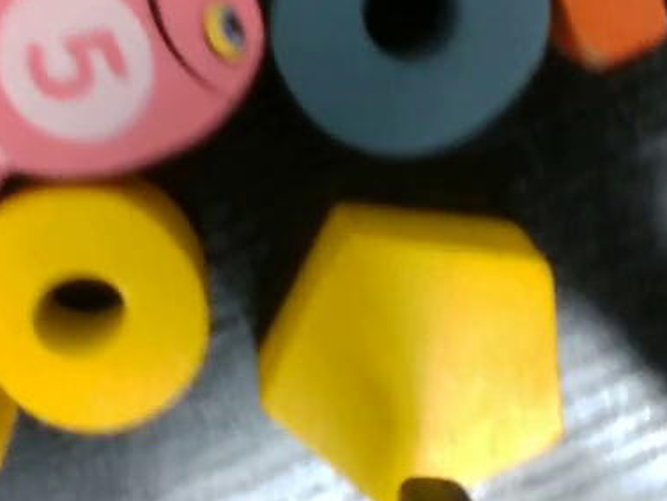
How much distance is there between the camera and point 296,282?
0.419ft

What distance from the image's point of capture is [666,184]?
0.435 feet

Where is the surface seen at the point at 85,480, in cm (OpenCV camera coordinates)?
(-3.2, 3.0, 13.8)

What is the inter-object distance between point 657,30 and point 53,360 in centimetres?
7.3

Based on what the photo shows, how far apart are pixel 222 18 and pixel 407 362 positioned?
4.4 centimetres

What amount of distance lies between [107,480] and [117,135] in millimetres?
51

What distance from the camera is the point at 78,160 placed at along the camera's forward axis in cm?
11.0

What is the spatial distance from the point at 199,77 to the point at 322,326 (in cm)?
3.1

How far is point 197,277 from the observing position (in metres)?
0.117

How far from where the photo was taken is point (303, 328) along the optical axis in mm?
121

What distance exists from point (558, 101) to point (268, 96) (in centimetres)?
3.4

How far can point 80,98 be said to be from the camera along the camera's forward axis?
0.354ft

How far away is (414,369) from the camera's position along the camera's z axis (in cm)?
12.3

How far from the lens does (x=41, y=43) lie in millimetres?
106

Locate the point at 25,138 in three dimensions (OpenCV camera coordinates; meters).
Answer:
(-0.031, -0.011, 0.109)

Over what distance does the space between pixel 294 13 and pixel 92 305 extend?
0.043 metres

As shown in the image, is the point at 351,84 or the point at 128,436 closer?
the point at 351,84

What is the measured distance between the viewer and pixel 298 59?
110 mm

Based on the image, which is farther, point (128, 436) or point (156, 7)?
point (128, 436)

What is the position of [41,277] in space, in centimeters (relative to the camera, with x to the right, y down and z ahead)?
(-3.2, 0.3, 11.5)
